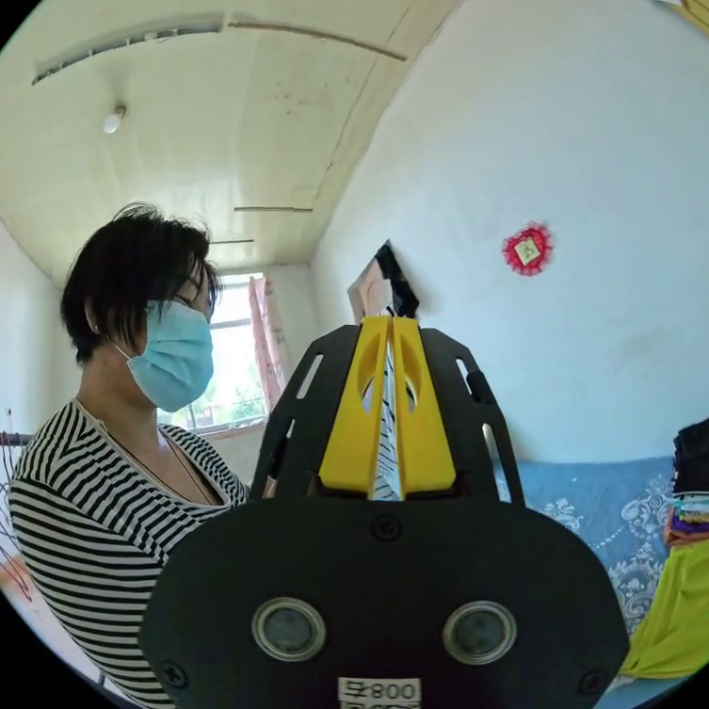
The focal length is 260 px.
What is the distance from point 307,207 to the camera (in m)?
3.642

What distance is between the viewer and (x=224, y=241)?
388.0 cm

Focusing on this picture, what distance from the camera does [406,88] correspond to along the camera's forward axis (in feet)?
5.761

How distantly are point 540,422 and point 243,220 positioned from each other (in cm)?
439.2

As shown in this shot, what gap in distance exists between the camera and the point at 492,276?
165.5 centimetres

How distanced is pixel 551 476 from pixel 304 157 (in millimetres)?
3950

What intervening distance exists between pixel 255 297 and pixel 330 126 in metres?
3.497

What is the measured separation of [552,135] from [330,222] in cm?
360.7

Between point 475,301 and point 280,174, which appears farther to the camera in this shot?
point 280,174

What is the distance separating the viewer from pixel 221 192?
9.382 feet

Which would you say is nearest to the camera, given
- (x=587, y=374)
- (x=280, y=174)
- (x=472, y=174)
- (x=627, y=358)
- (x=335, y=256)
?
(x=627, y=358)

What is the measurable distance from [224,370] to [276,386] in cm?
104.0

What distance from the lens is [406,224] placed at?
237.3 cm

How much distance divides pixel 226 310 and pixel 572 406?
549.1cm

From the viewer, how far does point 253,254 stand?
14.855 feet

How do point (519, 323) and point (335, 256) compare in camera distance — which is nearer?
point (519, 323)

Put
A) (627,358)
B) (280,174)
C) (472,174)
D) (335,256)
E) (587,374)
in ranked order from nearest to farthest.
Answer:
(627,358), (587,374), (472,174), (280,174), (335,256)

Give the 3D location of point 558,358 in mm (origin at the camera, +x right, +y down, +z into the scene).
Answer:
(1262, 52, 1342)

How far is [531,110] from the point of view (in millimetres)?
937

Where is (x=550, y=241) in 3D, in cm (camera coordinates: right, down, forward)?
(114.9, -65.3, 119.6)

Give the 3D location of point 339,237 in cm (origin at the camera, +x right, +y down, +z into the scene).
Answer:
(-26.7, -179.6, 387.5)

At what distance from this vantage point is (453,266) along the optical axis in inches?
77.56

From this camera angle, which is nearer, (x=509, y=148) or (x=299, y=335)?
(x=509, y=148)
